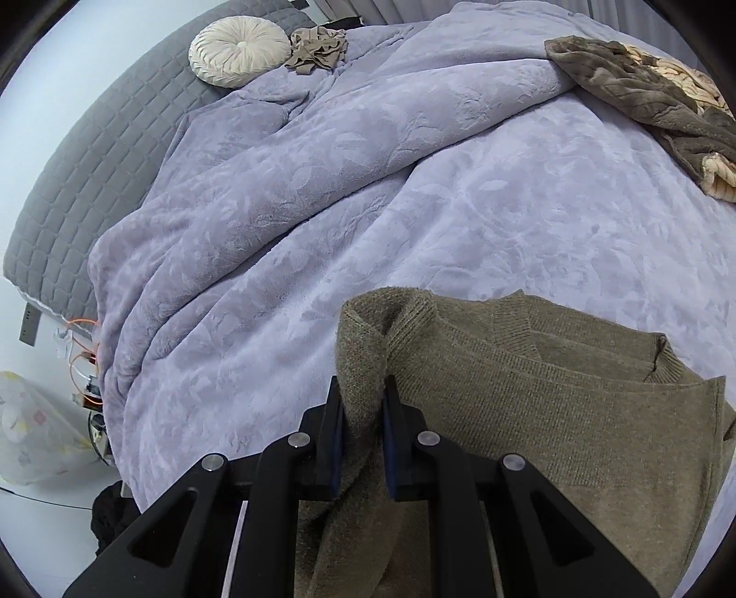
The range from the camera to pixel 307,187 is 28.7 cm.
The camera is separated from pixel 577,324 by 15.9 cm.
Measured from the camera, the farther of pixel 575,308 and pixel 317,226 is pixel 317,226.
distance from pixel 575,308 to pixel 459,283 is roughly 10.0 cm
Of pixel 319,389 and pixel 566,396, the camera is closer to pixel 566,396.
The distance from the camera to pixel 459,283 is 22.4 cm.
